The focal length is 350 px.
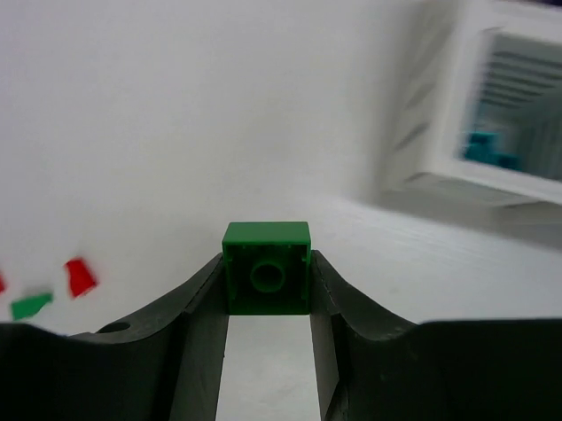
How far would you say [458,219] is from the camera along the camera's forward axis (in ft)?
1.001

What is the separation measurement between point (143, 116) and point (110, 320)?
0.635 feet

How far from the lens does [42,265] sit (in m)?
0.332

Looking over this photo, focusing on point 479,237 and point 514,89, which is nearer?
point 514,89

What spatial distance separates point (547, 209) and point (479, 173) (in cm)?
10.6

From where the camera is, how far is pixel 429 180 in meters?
0.233

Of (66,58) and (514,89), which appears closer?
(514,89)

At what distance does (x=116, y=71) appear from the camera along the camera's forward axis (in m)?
0.335

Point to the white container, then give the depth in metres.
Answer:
(495,175), 0.181 metres

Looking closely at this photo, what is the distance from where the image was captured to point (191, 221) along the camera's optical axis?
323 mm

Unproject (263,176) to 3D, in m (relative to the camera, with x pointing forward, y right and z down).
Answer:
(0.320, -0.016, -0.031)

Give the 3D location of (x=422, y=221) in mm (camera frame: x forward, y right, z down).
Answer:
(307, 125, 9)

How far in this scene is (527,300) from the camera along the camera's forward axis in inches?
11.71

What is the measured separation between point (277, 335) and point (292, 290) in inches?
7.58

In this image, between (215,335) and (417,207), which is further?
(417,207)

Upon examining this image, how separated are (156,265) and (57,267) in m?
0.098

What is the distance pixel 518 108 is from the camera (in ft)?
0.878

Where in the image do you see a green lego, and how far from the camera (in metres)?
[265,268], 0.136 metres

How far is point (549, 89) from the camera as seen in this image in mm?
231
